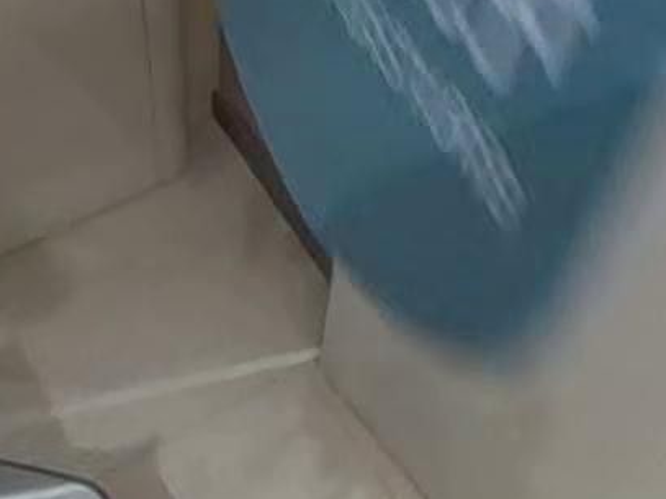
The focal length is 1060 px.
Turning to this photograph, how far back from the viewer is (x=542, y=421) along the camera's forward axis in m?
0.708

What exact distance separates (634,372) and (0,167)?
0.645 m

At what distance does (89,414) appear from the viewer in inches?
40.53

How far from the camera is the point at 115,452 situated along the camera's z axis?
3.308 feet

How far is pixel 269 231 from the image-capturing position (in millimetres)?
1093

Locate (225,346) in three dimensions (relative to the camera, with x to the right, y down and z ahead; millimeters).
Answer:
(-108, 94, 1043)

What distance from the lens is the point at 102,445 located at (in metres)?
1.014

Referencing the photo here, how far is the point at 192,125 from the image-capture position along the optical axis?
1164 millimetres

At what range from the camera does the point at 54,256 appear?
1.115 meters

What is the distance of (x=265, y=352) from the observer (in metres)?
1.034

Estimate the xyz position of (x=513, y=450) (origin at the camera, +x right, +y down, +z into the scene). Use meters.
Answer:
(0.127, 0.142, 0.761)

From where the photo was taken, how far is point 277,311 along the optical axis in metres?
1.053

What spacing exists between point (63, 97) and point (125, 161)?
0.140m

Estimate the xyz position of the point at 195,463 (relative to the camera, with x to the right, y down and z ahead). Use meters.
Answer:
(-0.130, 0.200, 0.993)

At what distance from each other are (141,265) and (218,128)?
0.587ft
